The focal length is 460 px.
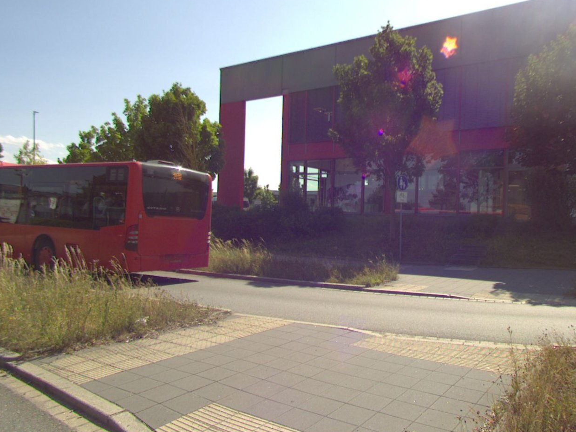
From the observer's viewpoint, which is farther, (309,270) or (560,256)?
(560,256)

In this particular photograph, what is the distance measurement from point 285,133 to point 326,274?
20.2m

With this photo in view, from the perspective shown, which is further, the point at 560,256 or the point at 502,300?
the point at 560,256

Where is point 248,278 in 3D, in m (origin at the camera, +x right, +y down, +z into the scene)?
(-1.05, 1.64, 12.81)

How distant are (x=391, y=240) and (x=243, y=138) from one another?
1834cm

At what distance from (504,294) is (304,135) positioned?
871 inches

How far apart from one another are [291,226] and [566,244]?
37.8 feet

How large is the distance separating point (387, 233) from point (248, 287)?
1117 centimetres

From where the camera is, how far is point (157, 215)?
34.1ft

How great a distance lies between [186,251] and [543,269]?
11.0 meters

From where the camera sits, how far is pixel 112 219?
37.5 ft

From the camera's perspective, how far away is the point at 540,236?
1863 centimetres

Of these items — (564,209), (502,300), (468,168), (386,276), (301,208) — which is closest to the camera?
(502,300)

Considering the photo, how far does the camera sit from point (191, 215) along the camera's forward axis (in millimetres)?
11128

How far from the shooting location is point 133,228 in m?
10.6

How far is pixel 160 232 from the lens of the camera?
10.5m

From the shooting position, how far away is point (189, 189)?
36.5ft

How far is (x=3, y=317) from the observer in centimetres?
627

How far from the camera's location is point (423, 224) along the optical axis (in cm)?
2300

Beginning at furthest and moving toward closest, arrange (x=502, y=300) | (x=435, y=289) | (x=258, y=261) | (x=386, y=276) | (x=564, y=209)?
1. (x=564, y=209)
2. (x=258, y=261)
3. (x=386, y=276)
4. (x=435, y=289)
5. (x=502, y=300)

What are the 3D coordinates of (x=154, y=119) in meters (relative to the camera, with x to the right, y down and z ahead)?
(-7.13, -5.10, 26.08)

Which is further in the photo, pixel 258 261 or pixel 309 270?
pixel 258 261

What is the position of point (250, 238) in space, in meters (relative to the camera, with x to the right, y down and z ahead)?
(-1.79, 1.08, 22.87)
